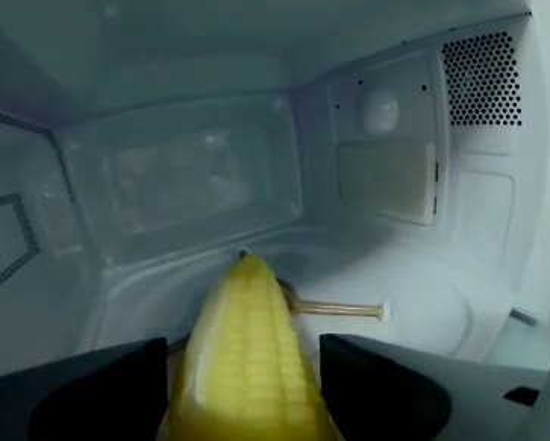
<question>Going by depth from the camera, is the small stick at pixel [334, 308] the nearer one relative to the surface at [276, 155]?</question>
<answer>Yes</answer>
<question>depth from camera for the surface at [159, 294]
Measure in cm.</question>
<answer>The depth is 19.7 centimetres.</answer>
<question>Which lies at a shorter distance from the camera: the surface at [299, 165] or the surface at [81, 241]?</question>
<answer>That would be the surface at [81, 241].</answer>
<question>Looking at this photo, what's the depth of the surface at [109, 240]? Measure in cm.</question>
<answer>Its depth is about 22.5 centimetres.</answer>
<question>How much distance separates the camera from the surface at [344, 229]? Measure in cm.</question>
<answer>Roughly 26.2 centimetres.</answer>
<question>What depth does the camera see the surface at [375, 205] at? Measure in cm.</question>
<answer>It's 22.2 centimetres away.</answer>
